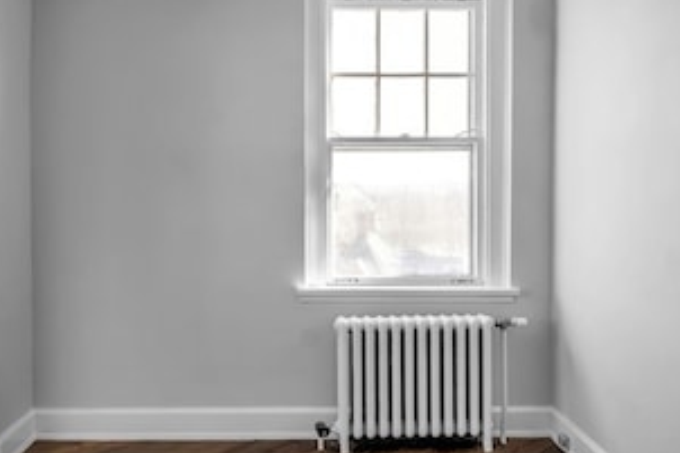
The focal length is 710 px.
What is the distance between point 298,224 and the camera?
3685mm

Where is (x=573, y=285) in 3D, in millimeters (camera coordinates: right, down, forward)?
(1123, 282, 3538)

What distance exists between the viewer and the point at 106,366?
363 cm

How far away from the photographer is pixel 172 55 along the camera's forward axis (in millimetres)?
3579

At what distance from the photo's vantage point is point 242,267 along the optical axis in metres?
3.67

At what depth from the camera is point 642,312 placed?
2842 mm

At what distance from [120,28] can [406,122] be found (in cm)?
157

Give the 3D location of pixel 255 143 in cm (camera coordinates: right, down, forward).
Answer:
(-45, -43, 363)

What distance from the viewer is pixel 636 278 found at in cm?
290

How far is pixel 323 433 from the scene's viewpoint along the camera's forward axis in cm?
363

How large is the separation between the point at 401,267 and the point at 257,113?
1.12 metres

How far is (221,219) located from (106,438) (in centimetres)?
128

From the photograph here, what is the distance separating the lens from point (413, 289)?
3711mm

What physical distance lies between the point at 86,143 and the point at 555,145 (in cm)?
241

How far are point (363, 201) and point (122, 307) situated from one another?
1.39 m

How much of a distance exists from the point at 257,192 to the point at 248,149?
227 millimetres

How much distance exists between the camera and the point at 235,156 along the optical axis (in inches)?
143

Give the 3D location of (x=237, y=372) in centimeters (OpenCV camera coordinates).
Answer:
(-55, 77, 369)
